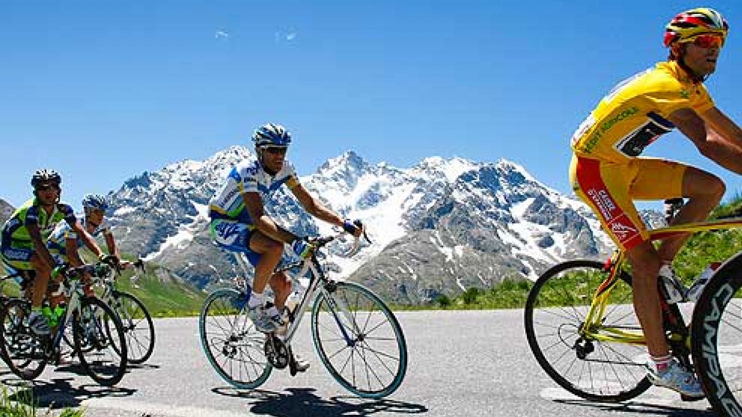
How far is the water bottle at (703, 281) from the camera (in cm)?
434.8
